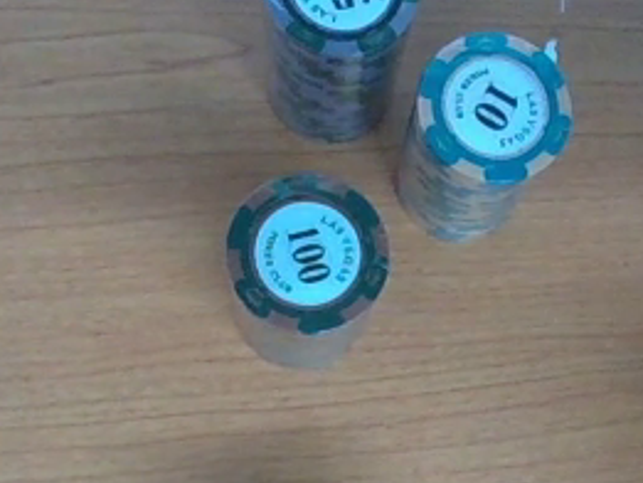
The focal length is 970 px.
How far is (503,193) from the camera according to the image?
0.831ft

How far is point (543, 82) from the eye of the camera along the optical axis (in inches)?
9.77

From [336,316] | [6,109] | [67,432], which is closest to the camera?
[336,316]

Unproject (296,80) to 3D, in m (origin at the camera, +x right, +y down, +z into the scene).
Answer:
(-0.006, -0.044, 0.275)

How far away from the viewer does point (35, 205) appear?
308 mm

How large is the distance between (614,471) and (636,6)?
0.518 ft

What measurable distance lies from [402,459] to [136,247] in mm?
104

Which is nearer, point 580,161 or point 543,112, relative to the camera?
point 543,112

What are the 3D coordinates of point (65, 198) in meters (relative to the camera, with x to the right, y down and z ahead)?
(-0.077, -0.012, 0.309)

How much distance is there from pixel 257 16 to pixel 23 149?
8.4 centimetres

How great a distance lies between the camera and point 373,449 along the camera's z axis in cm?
29.4

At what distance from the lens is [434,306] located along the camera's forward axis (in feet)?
1.00

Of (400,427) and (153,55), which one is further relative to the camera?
(153,55)

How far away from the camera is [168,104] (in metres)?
0.32

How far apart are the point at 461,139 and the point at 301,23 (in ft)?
0.16

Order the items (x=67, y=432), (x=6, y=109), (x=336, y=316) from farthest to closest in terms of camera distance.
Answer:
(x=6, y=109) > (x=67, y=432) > (x=336, y=316)

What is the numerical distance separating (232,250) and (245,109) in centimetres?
9.0

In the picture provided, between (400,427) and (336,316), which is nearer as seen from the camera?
(336,316)

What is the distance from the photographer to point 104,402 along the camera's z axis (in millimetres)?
296

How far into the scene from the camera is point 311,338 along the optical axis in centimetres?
24.2

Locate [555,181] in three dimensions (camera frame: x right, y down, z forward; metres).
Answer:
(0.077, -0.020, 0.314)

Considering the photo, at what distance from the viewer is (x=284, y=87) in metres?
0.28

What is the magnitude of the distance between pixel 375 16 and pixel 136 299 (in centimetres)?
11.5
